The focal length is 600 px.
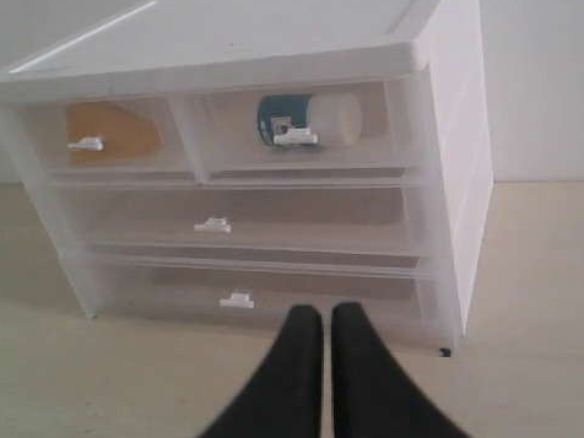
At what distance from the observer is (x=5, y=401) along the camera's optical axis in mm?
520

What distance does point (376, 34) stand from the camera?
35.9 cm

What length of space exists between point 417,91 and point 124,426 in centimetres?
32.1

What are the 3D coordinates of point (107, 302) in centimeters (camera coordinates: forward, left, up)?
(58.2, 17.1, -7.7)

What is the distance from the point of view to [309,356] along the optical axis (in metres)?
0.10

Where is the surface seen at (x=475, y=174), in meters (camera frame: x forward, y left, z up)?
(0.510, -0.157, 0.038)

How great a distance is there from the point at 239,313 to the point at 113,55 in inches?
9.04

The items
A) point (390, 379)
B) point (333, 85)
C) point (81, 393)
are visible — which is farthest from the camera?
point (81, 393)

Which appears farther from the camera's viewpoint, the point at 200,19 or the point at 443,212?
the point at 200,19

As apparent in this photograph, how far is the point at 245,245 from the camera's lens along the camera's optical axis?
472 mm

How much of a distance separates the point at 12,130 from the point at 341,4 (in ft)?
0.91

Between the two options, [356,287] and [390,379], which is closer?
[390,379]

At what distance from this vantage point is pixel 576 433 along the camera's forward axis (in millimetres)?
370

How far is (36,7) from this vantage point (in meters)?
0.74

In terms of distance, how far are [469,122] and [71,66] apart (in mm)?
313

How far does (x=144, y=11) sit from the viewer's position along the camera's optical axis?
607 mm

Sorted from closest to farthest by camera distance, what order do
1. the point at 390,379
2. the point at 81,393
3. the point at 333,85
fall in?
the point at 390,379, the point at 333,85, the point at 81,393

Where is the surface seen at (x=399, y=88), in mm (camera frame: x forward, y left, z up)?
(351, -63, 77)

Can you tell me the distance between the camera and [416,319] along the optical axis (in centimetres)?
44.7

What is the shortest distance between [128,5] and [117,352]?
0.39m

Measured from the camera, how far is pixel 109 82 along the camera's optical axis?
16.79 inches

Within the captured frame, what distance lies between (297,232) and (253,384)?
0.36 metres
